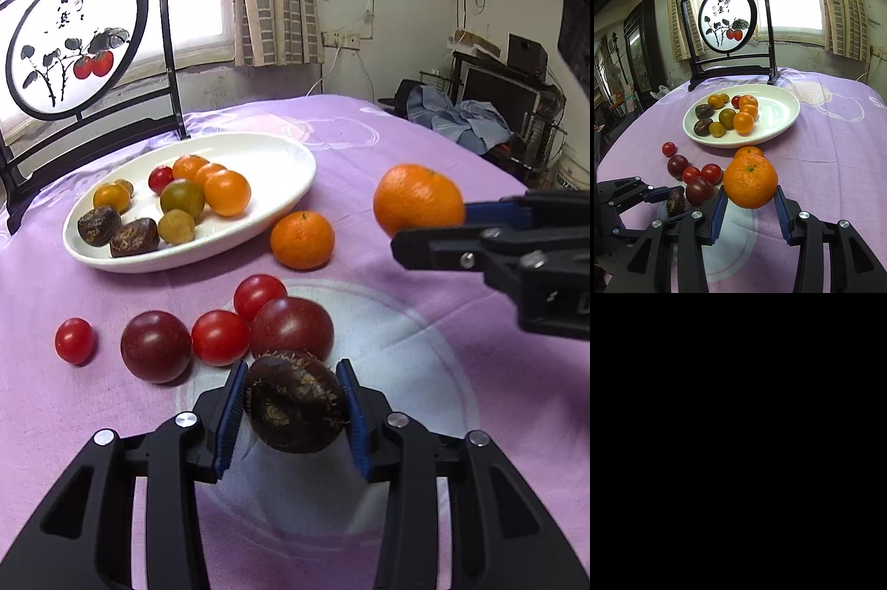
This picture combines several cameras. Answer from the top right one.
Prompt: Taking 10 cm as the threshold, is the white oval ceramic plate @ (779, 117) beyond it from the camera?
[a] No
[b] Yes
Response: b

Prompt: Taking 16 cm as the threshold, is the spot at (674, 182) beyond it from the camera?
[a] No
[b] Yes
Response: b

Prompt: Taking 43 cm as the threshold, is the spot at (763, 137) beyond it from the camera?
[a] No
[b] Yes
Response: a

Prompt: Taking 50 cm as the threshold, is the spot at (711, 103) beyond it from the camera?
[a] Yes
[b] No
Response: b

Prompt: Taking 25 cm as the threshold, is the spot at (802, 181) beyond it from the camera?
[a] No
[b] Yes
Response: a

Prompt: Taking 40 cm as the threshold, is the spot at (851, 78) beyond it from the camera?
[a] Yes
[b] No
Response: a

